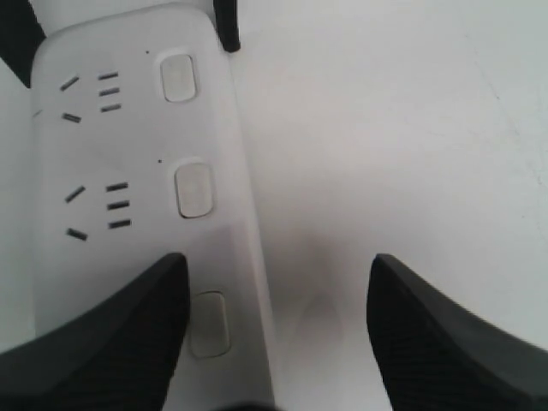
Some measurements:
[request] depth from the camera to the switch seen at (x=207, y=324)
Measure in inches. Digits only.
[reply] 4.8
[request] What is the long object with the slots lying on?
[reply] On a plain, pale surface
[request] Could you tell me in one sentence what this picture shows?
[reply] A white power strip with dark slots and a row of rounded rectangular switches lies on a pale surface, with black gripper fingers at the bottom and dark objects at the top edge.
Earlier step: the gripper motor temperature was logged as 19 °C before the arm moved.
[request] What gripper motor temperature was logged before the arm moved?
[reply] The logged gripper motor temperature was 19 °C.
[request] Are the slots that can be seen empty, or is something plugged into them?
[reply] The slots that can be seen are empty.
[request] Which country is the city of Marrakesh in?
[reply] Marrakesh is in Morocco.
